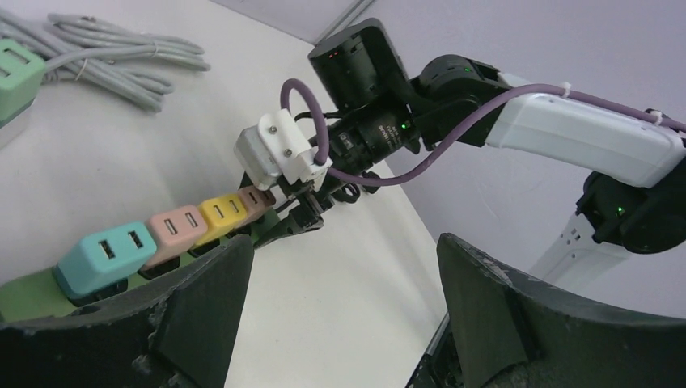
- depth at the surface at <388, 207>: 0.722m.
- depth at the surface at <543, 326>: 0.069m.
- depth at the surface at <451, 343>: 0.585m.
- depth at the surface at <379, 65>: 0.292m.
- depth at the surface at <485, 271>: 0.099m.
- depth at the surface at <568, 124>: 0.313m.
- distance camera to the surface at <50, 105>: 0.302m.
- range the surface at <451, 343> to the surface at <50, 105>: 0.613m.
